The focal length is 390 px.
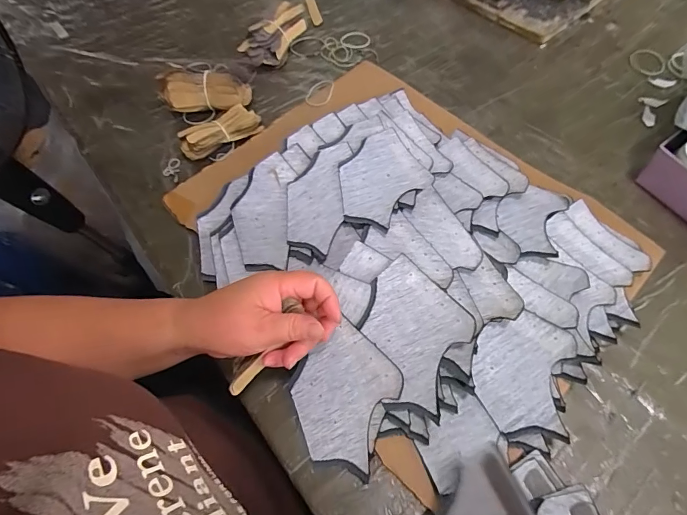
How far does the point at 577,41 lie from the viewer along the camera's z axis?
0.593 metres

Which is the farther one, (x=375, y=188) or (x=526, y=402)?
(x=375, y=188)

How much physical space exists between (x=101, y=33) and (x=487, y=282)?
77.7 cm

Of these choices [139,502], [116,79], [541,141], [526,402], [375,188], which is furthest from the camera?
[116,79]

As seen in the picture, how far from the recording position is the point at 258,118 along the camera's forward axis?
22.11 inches

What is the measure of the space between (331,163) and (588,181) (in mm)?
322

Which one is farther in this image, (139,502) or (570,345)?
(570,345)

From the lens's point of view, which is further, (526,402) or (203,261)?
(203,261)

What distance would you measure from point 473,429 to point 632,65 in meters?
0.586

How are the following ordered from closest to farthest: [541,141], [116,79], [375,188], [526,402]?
[526,402]
[375,188]
[541,141]
[116,79]

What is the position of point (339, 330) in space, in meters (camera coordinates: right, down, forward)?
(-0.003, 0.071, 0.377)

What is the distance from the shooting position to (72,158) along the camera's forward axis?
757 millimetres

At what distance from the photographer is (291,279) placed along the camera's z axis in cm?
33.0

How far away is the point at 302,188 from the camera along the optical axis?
1.492ft

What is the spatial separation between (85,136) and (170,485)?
51.8 centimetres

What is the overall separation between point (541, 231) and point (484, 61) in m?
0.344

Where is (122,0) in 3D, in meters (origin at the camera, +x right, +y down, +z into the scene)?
(-0.403, -0.474, 0.759)

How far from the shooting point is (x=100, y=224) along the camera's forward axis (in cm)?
92.7

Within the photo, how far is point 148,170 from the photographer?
0.537 m

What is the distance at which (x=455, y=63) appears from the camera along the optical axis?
0.600 m

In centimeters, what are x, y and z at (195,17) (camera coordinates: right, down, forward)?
(-25.8, -42.3, 71.5)

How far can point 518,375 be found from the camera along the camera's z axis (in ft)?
1.136

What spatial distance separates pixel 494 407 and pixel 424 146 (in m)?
0.303
